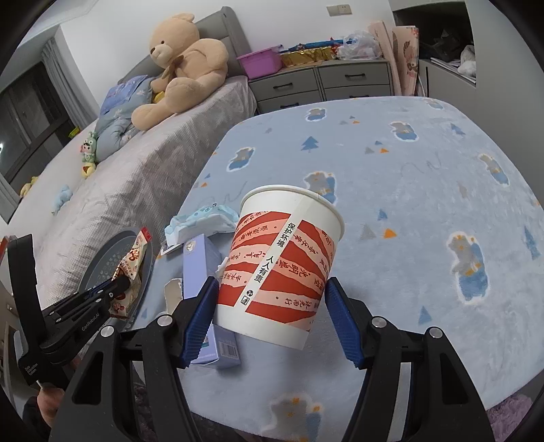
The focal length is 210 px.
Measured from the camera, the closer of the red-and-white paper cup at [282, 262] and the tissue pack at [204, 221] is the red-and-white paper cup.
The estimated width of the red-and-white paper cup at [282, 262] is 56 millimetres.
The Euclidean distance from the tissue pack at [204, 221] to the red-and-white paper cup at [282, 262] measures 185 millimetres.
